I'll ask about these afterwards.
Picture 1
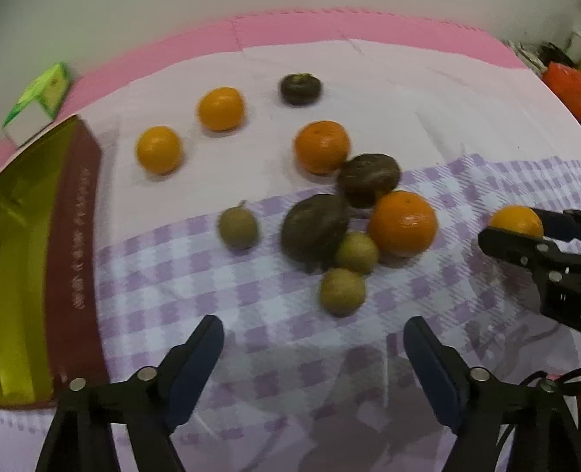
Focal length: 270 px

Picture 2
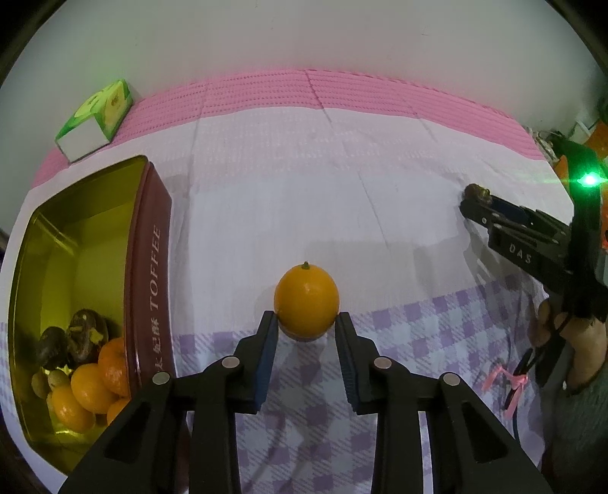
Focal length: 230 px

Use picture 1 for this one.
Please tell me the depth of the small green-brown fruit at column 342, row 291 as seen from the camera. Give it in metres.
Approx. 0.127 m.
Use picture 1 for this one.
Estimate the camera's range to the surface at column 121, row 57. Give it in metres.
Approx. 0.311 m.
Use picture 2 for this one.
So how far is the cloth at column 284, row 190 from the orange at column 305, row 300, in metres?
Approx. 0.109 m.
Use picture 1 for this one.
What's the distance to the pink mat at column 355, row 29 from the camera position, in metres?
Approx. 0.311 m.
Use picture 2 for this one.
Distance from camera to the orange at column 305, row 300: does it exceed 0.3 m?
No.
